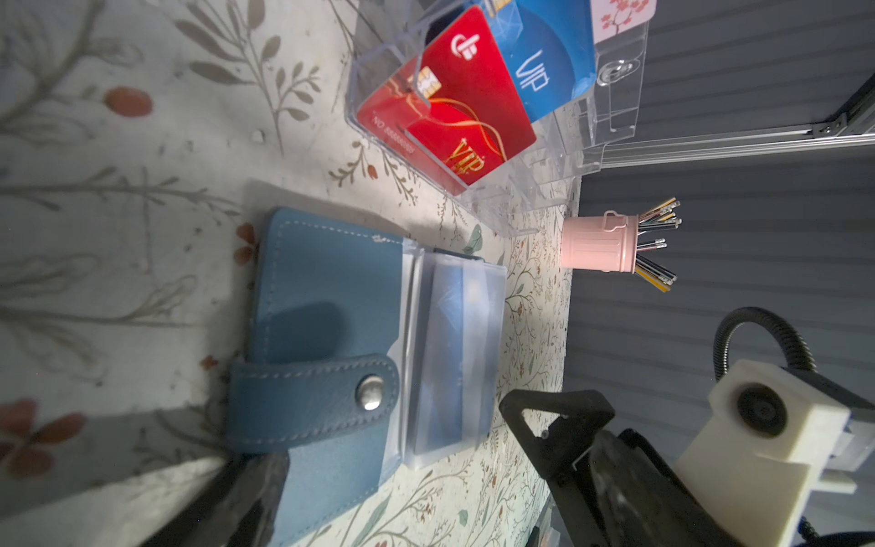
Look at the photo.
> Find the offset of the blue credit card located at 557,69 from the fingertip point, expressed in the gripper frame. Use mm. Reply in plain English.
The displacement from the fingertips to the blue credit card located at 557,69 in the end-effector frame is 57 mm right, 103 mm up and 103 mm forward.
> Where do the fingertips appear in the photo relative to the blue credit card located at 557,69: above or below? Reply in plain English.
The fingertips appear below the blue credit card located at 557,69 in the photo.
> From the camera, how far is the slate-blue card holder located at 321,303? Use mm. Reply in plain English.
The slate-blue card holder located at 321,303 lies at roughly 98 mm from the camera.
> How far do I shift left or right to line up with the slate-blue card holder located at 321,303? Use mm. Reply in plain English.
The side offset from the fingertips to the slate-blue card holder located at 321,303 works out to 36 mm left.
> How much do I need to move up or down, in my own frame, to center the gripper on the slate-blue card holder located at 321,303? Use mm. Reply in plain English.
Aligning the fingers with the slate-blue card holder located at 321,303, as seen in the wrist camera, takes a vertical move of 36 mm up.
